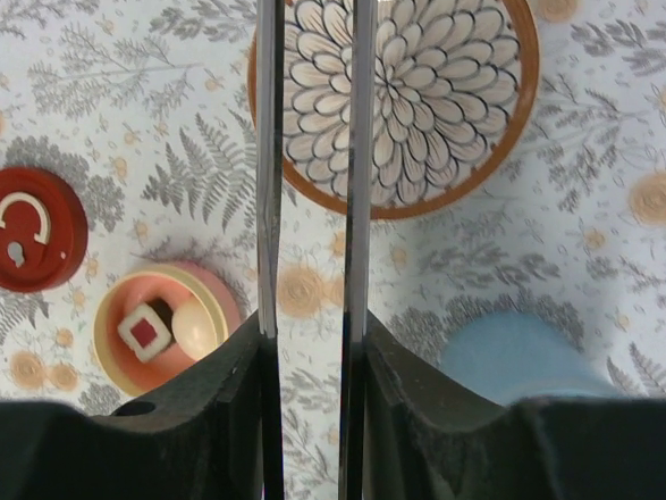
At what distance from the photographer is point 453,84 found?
1.212ft

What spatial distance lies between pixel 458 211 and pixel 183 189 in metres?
0.231

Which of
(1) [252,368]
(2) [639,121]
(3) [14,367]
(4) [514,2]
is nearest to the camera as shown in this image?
(1) [252,368]

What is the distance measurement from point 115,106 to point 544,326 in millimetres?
396

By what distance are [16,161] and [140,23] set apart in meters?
0.175

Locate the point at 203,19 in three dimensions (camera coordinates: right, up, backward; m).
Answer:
(-0.107, 0.190, -0.403)

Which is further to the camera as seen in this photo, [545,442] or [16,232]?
[16,232]

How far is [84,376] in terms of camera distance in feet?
1.501

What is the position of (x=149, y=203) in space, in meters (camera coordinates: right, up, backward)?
(-0.163, 0.040, -0.428)

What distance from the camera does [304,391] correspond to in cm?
42.3

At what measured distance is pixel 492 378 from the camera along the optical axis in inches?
10.67

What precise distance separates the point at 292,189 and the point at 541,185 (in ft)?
0.634

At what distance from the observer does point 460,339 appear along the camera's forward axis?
0.380 metres

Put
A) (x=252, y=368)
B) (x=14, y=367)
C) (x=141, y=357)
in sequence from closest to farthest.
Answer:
(x=252, y=368) < (x=141, y=357) < (x=14, y=367)

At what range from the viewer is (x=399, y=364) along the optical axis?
9.7cm

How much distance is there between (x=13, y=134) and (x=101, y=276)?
15.6cm

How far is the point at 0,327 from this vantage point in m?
0.467

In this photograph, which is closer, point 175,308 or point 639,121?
point 639,121

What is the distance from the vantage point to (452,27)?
362 millimetres

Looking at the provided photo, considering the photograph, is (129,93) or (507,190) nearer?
(507,190)

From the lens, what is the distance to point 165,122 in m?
0.417

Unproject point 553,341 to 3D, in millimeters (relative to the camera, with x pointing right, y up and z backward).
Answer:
(148, -62, -334)

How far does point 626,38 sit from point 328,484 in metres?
0.423
